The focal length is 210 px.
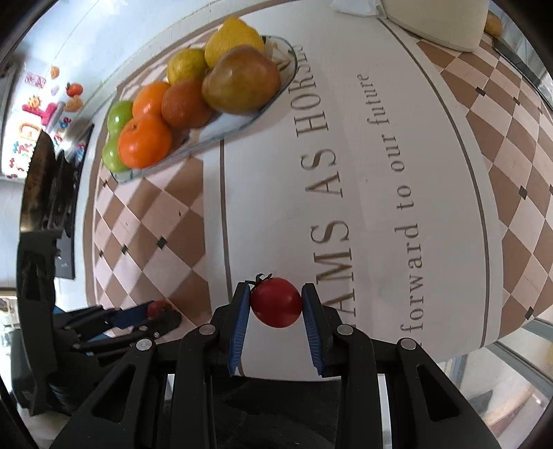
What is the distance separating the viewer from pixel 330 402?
0.465 ft

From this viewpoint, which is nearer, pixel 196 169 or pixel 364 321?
pixel 364 321

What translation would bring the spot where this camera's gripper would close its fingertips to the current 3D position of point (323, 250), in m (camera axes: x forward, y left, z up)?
(0.027, -0.035, 0.025)

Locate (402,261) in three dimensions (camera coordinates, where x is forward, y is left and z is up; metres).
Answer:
(0.137, -0.093, -0.019)

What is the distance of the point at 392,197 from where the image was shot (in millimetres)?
142

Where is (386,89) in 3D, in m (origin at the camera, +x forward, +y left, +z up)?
(0.146, -0.105, 0.137)

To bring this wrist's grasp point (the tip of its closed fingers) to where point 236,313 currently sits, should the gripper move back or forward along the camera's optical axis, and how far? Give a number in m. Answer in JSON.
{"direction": "back", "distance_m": 0.044}

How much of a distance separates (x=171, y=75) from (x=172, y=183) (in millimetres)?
131

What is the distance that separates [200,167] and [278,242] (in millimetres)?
113

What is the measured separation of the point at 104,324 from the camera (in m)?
0.132

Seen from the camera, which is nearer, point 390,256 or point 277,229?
point 390,256

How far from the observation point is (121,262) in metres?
0.237

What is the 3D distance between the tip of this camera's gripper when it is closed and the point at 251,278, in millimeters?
48

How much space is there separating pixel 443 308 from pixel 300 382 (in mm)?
134

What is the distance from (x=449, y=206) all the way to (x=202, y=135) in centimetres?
23.5

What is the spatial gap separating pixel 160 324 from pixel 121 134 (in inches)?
7.52

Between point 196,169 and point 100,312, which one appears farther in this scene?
point 196,169

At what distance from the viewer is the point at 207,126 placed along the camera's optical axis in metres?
0.194

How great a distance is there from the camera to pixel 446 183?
0.127 meters

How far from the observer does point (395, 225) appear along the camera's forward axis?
140 mm

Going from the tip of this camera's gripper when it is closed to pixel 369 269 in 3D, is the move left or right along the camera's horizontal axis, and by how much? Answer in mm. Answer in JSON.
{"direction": "right", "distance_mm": 68}

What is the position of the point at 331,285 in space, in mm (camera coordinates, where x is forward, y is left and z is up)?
(152, -42, -38)

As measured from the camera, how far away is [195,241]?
19.5 cm

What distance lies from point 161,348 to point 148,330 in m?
0.091

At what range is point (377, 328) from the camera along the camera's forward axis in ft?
0.450
